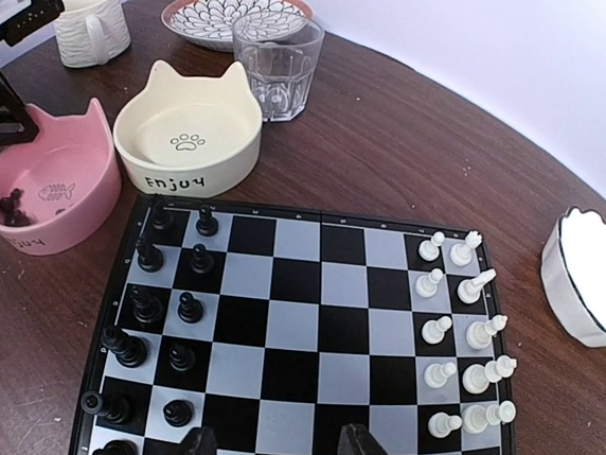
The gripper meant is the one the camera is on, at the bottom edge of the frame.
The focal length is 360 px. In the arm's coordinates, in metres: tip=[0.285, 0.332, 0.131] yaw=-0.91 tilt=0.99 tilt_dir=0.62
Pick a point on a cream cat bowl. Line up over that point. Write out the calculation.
Cream cat bowl: at (188, 132)
Spot straight below the gripper: (268, 451)
Error right in the image ~ -0.072 m
Error up in the image ~ 0.257 m
Image right, in the arm's axes = (cos(yaw), sin(yaw)) = (cos(-0.91), sin(-0.91)) = (0.614, -0.790)
Image up, in the arm's axes = (-sin(yaw), cos(yaw)) = (0.790, 0.614)
Move = error right * image right + error up * image up = -0.072 * (0.614, -0.790) + 0.257 * (0.790, 0.614) = (0.159, 0.215) m
New position = tip + move = (0.285, 0.332) + (0.159, 0.215) = (0.444, 0.547) m
Length of the move = sqrt(0.159**2 + 0.215**2) = 0.267 m
Lined up before the move (within 0.02 m)? 0.267 >= 0.02, so no
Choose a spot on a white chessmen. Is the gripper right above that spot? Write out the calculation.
White chessmen: at (480, 334)
Spot straight below the gripper: (268, 451)
Error right in the image ~ 0.145 m
Error up in the image ~ 0.062 m
Image right, in the arm's axes = (cos(yaw), sin(yaw)) = (cos(-0.91), sin(-0.91)) = (0.614, -0.790)
Image up, in the arm's axes = (-sin(yaw), cos(yaw)) = (0.790, 0.614)
Move = error right * image right + error up * image up = 0.145 * (0.614, -0.790) + 0.062 * (0.790, 0.614) = (0.138, -0.076) m
New position = tip + move = (0.285, 0.332) + (0.138, -0.076) = (0.423, 0.256) m
Length of the move = sqrt(0.138**2 + (-0.076)**2) = 0.158 m
Lined up (within 0.02 m)? 0.158 >= 0.02, so no
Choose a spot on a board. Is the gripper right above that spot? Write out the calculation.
Board: at (307, 345)
Spot straight below the gripper: (268, 451)
Error right in the image ~ 0.024 m
Error up in the image ~ 0.064 m
Image right, in the arm's axes = (cos(yaw), sin(yaw)) = (cos(-0.91), sin(-0.91)) = (0.614, -0.790)
Image up, in the arm's axes = (-sin(yaw), cos(yaw)) = (0.790, 0.614)
Move = error right * image right + error up * image up = 0.024 * (0.614, -0.790) + 0.064 * (0.790, 0.614) = (0.065, 0.020) m
New position = tip + move = (0.285, 0.332) + (0.065, 0.020) = (0.350, 0.352) m
Length of the move = sqrt(0.065**2 + 0.020**2) = 0.068 m
Lined up (within 0.02 m)? 0.068 >= 0.02, so no
